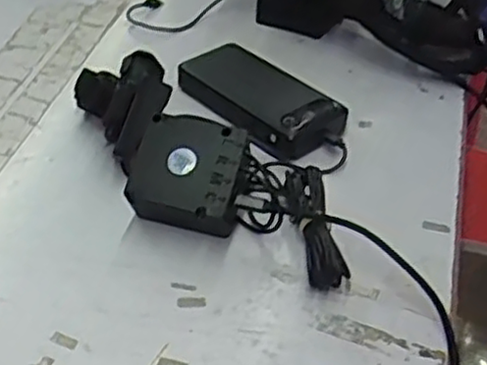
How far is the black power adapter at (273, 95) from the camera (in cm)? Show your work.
Endpoints: (189, 59), (333, 143)
Actual span ≈ 15.2 cm
Span in pixels = √((333 - 189)² + (143 - 59)²) = 167 px
Focal length ≈ 690 px
Depth = focal length × actual span / span in pixels = 690 × 15.2 / 167 = 62.8 cm
